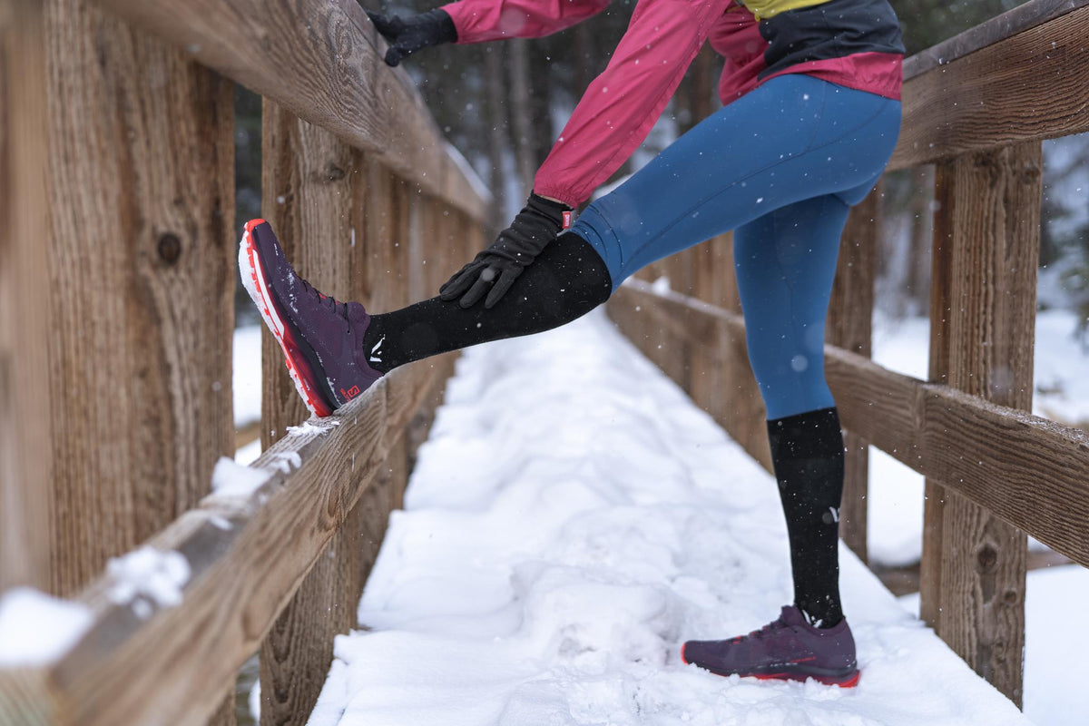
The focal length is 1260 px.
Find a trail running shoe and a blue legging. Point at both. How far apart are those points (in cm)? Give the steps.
Trail running shoe: at (306, 326), depth ≈ 174.9 cm
Blue legging: at (768, 209), depth ≈ 191.5 cm
Gap in the image plane ≈ 69.6 cm
Depth gap = 191.5 − 174.9 = 16.6 cm
Distance = √(gap in the image plane² + depth gap²) = √(69.6² + 16.6²) = 71.6 cm
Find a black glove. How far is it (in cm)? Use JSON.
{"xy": [507, 254], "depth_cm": 179.5}
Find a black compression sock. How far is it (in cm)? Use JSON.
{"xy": [511, 317], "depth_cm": 180.1}
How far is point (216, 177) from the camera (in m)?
1.422
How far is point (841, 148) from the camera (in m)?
1.917
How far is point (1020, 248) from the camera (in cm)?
220.0
